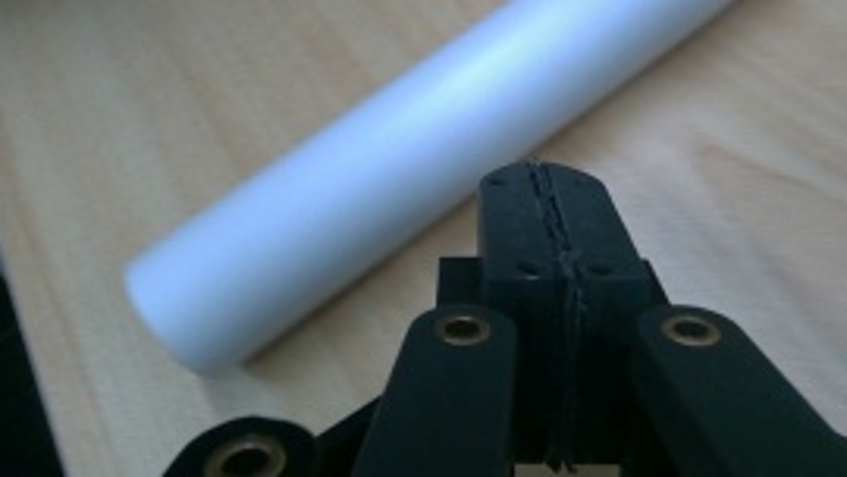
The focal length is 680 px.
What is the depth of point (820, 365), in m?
0.105
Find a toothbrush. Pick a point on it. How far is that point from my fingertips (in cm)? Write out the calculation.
Where the fingertips would meet: at (532, 215), depth ~ 11.2 cm
Toothbrush: at (506, 83), depth ~ 12.1 cm
Ahead = object depth - fingertip depth = 12.1 - 11.2 = 0.9 cm
Right of the fingertips ~ -0.4 cm
Down from the fingertips ~ -2.3 cm
Distance = sqrt(ahead**2 + right**2 + down**2) = sqrt(0.9**2 + (-0.4)**2 + (-2.3)**2) = 2.5 cm
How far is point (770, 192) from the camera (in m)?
0.119
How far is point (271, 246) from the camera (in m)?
0.116
